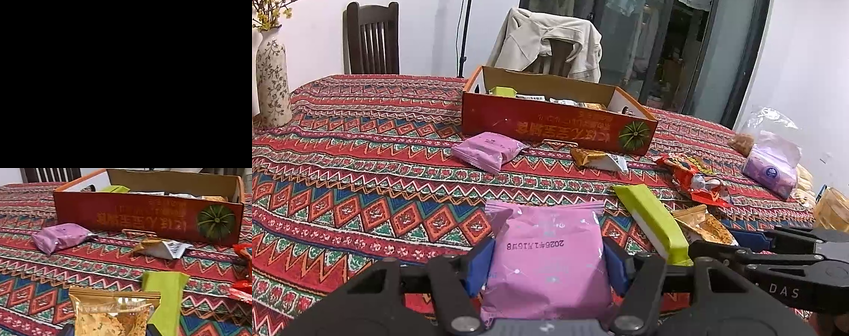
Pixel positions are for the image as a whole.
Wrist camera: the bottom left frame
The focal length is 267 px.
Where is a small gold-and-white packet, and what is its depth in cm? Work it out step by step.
Pixel: (159, 246)
Endpoints: (138, 244), (184, 252)
Size in pixels = √((184 − 138)² + (252 − 244)²) = 47 px
True size ≈ 6.4 cm
Distance from the camera = focal length × true size / size in pixels = 267 × 6.4 / 47 = 36.4 cm
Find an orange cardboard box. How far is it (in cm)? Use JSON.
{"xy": [145, 217], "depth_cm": 40.2}
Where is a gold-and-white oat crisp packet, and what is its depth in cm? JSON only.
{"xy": [111, 332], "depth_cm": 13.2}
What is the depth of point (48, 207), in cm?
59.4
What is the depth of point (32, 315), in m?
0.267
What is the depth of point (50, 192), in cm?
73.4
